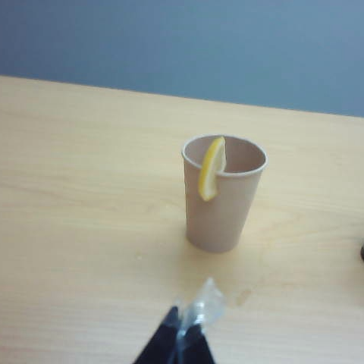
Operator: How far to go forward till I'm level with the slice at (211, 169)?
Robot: 15.7 cm
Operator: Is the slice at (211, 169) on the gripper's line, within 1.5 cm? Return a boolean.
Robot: false
